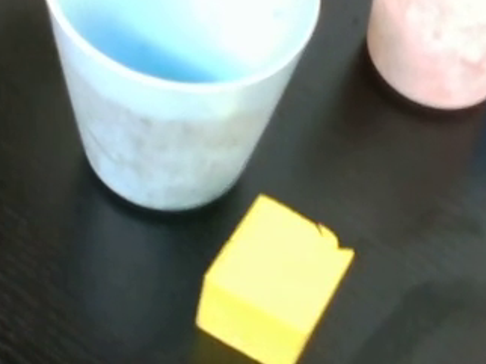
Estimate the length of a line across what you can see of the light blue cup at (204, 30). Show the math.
Real size ≈ 7.8 cm
Opposite edges: (62, 66), (319, 2)
Size in pixels = √((319 − 62)² + (66 − 2)²) = 265 px
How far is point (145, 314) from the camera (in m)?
0.31
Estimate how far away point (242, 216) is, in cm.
34.1
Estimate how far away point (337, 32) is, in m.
0.40
